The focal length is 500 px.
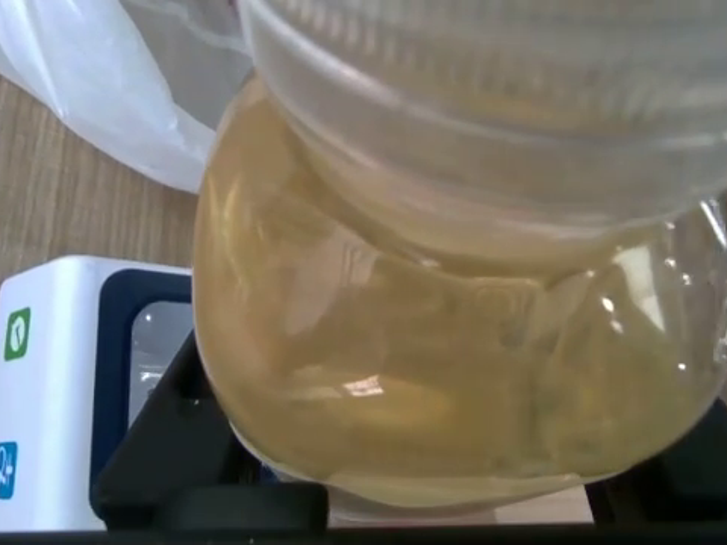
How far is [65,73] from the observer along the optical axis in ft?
0.580

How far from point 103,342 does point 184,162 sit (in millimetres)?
78

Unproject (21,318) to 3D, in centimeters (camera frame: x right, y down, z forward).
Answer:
(-12.2, 1.6, 17.4)

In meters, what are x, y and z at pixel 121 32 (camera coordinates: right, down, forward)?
(-0.081, -0.081, 0.163)

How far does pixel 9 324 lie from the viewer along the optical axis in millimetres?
178

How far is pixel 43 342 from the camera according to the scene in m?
0.162

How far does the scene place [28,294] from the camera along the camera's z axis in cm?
17.5

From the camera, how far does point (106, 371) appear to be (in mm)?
163

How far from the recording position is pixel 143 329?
0.175 meters

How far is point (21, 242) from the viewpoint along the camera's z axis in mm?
202

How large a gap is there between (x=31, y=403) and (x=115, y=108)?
10.7 centimetres

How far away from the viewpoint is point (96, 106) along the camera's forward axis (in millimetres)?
183

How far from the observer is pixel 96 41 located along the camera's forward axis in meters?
0.162

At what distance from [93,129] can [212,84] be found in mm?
107

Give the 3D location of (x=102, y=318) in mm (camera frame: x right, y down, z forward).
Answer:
(-89, 16, 166)

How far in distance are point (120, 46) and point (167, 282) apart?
83 mm

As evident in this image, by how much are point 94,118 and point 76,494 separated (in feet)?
0.442

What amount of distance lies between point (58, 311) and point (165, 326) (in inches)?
1.38
